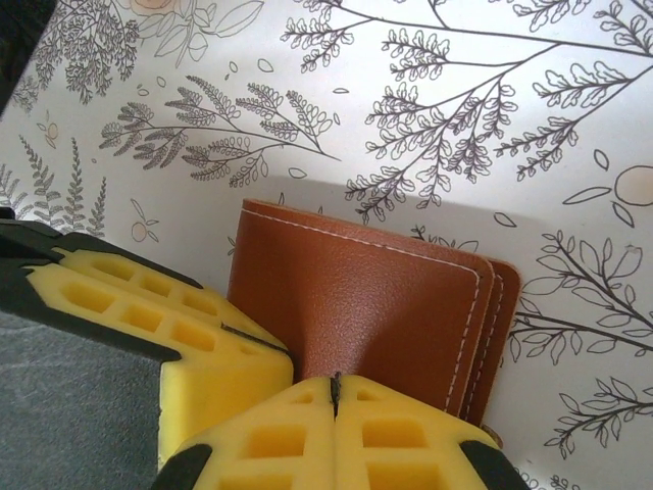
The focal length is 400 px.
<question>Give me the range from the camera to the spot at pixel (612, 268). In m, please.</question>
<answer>The depth is 0.088 m.</answer>
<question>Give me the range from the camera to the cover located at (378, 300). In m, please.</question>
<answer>The depth is 0.096 m.</answer>
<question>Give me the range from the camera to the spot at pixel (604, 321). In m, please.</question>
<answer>The depth is 0.089 m.</answer>
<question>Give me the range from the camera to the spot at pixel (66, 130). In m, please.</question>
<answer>The depth is 0.177 m.</answer>
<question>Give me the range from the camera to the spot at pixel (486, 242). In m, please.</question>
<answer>The depth is 0.100 m.</answer>
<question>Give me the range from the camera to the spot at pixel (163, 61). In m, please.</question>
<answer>The depth is 0.148 m.</answer>
